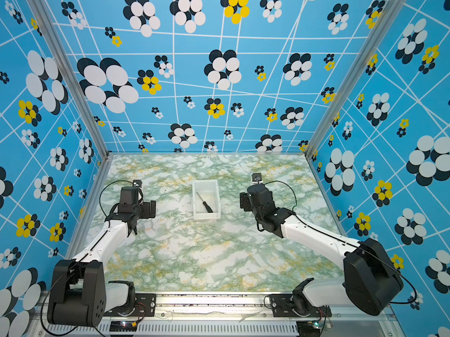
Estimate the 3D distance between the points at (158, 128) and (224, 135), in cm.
36.2
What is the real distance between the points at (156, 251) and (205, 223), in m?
0.244
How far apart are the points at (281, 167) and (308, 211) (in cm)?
27.7
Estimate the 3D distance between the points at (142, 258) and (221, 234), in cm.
34.4
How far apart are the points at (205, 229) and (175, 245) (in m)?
0.145
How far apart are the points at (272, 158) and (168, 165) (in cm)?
58.2
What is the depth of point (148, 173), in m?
1.137
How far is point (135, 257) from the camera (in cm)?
86.3
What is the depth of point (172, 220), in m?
0.965
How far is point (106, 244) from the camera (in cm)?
51.4
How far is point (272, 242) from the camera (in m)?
0.896
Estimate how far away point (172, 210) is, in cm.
99.9
